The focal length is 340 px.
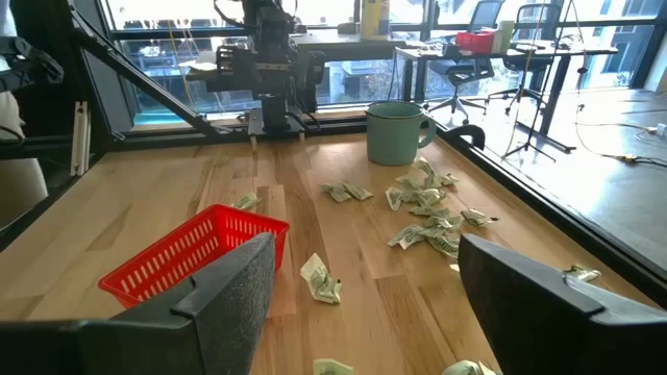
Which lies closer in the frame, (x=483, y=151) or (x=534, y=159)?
(x=483, y=151)

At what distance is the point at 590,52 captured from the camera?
8.708 ft

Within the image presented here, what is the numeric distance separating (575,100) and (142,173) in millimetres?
4391

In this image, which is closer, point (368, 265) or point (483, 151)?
point (368, 265)

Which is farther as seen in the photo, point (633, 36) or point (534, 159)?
point (633, 36)

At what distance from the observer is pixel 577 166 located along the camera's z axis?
264.6 cm

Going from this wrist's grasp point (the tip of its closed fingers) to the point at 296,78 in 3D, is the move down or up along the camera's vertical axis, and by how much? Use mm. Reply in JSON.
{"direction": "up", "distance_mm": 214}

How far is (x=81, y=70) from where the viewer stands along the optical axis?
64.7 cm

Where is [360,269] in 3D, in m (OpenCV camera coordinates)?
(0.026, 0.094, 0.400)

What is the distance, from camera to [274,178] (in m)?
0.601

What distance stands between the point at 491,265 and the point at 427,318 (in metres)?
0.278

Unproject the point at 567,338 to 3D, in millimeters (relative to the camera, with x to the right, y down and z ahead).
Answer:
(43, 28, 63)

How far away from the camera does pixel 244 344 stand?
0.265 ft

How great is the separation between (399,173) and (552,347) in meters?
0.560

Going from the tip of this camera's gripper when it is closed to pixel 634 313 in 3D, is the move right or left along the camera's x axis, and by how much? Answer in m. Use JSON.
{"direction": "right", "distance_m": 0.041}

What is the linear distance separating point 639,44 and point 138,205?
4.963m

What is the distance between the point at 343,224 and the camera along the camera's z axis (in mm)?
482

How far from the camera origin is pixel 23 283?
1.246ft

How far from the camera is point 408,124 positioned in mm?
609

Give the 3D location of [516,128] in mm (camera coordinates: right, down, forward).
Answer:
(1744, -594, 3309)

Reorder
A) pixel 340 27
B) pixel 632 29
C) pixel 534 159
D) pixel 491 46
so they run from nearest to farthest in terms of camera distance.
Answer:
pixel 340 27 → pixel 491 46 → pixel 534 159 → pixel 632 29

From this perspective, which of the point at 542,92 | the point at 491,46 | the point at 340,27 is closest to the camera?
the point at 340,27

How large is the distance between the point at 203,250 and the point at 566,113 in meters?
4.161

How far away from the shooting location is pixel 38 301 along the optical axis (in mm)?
359

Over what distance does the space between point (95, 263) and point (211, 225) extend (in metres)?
0.148

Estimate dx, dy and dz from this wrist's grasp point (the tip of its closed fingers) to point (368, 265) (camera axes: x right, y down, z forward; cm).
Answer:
(2.6, 7.2, 29.8)

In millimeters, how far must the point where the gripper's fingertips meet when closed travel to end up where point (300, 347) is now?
242
